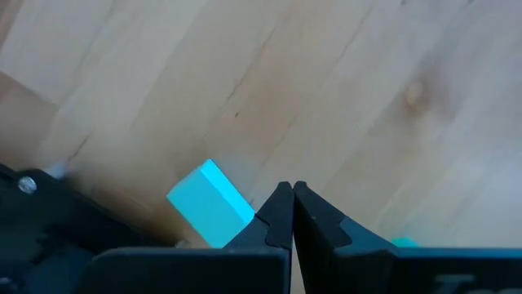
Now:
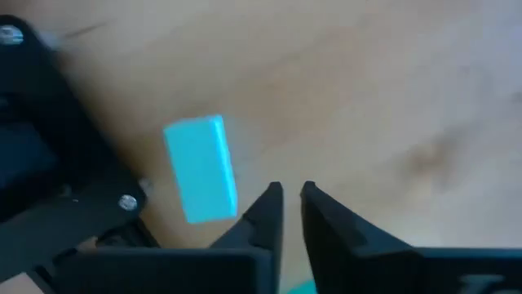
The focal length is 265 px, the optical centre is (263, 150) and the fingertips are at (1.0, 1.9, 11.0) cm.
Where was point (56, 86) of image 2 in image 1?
[75, 204]
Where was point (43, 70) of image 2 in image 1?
[61, 198]
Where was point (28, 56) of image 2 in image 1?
[47, 193]
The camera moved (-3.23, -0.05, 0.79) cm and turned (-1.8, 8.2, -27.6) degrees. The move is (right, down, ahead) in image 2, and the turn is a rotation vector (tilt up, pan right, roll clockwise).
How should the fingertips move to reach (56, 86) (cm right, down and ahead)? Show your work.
In image 1: (75, 204)
Lens distortion: small
With the camera's turn undone = (75, 204) rotated by (1.8, -8.2, 27.6) degrees = (10, 87)
Parallax in x = 10 - 56 = -46 px
Pixels from centre = 10 - 263 = -253 px
Depth = (focal length × move right - pixels from centre × move ahead) / parallax = (265 × (-3.23) - (-253) × 0.79) / (-46) = (-855.95 - (-199.87)) / (-46) = -656.08 / (-46) = 14.3 cm
Right of the camera = (x - centre x) × depth / focal length = (56 - 263) × 14.3 / 265 = -11.2 cm
Down from the camera = (y - centre y) × depth / focal length = (86 - 150) × 14.3 / 265 = -3.5 cm
From the fingertips = (right, down, depth) - fingertips = (-11.2, -3.5, 14.3) - (1.0, 1.9, 11.0) = (-12.2, -5.4, 3.3) cm
Between the fingers? no
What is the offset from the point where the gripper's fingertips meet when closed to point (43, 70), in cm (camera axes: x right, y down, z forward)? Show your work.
In image 1: (61, 198)
Lens distortion: small
With the camera's turn undone = (61, 198) rotated by (1.8, -8.2, 27.6) degrees = (-3, 74)
Parallax in x = -3 - 43 = -46 px
Pixels from centre = -3 - 263 = -266 px
Depth = (focal length × move right - pixels from centre × move ahead) / parallax = (265 × (-3.23) - (-266) × 0.79) / (-46) = (-855.95 - (-210.14)) / (-46) = -645.81 / (-46) = 14.0 cm
Right of the camera ≈ -11.8 cm
Down from the camera ≈ -4.3 cm
From the fingertips = (right, down, depth) - fingertips = (-11.8, -4.3, 14.0) - (1.0, 1.9, 11.0) = (-12.8, -6.2, 3.0) cm
Between the fingers? no
